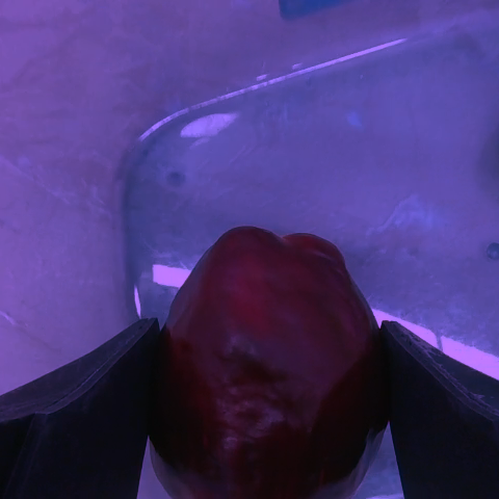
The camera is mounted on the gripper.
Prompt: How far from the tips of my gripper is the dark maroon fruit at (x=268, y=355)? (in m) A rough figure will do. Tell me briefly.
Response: Close to 0.04 metres.

